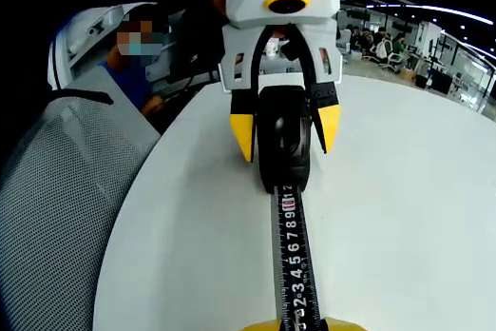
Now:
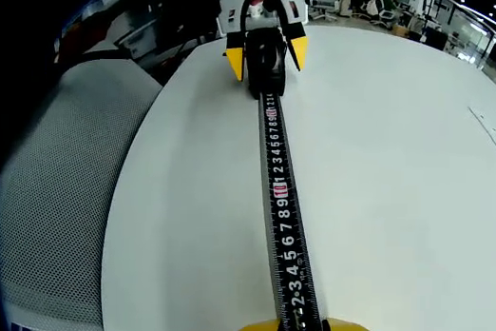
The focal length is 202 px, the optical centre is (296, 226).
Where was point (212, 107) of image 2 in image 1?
[211, 192]
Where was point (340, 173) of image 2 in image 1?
[372, 329]
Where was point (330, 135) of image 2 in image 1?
[363, 268]
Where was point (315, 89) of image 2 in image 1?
[345, 182]
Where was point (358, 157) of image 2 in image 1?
[394, 302]
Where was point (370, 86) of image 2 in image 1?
[406, 174]
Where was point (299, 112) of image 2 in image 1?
[325, 225]
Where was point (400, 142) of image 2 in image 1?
[440, 267]
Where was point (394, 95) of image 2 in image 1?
[433, 187]
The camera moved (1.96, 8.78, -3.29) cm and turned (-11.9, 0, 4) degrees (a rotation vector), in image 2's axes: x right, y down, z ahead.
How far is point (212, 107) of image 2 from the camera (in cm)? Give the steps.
Match in image 1: (211, 192)
Lens distortion: too large to triangulate
Depth by eye ≈ 21.2 cm
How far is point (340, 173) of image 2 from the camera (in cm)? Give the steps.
Match in image 1: (372, 329)
Lens distortion: too large to triangulate
Depth by eye ≈ 16.8 cm
